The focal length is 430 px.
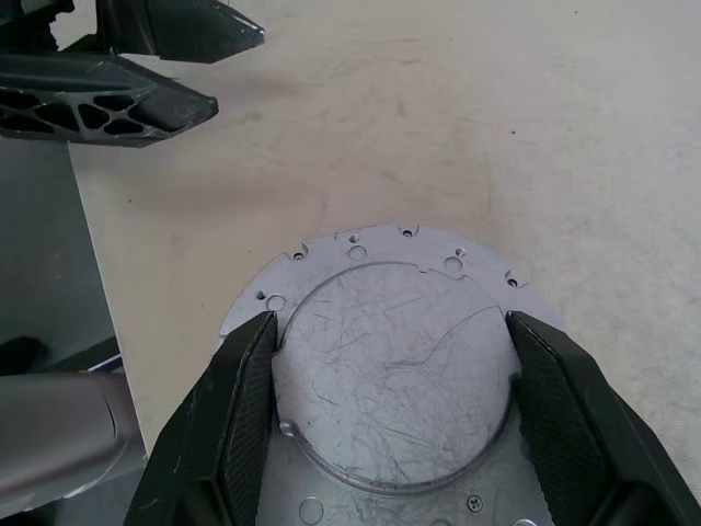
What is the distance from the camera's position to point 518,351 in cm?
9.3

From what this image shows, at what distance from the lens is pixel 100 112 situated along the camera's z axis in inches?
4.58

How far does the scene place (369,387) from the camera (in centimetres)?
9.0

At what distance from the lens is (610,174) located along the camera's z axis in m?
0.18

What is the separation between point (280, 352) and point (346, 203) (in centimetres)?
9.9

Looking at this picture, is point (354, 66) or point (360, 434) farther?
point (354, 66)

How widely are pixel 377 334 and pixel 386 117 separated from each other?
0.14 m

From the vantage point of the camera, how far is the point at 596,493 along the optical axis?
0.06m

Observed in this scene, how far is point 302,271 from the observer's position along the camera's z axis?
0.11 meters

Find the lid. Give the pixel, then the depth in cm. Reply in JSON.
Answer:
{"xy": [393, 362], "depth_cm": 9.3}

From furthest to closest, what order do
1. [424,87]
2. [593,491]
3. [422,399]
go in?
[424,87], [422,399], [593,491]

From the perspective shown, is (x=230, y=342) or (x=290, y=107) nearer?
(x=230, y=342)

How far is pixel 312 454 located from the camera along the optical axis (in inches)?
3.31

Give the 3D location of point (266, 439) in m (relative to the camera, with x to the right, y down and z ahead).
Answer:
(-0.016, 0.036, 0.085)

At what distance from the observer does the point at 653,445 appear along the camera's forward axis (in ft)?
0.21

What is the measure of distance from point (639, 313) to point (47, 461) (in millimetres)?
384

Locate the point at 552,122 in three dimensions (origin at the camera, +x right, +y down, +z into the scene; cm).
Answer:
(9.7, -6.4, 20.0)
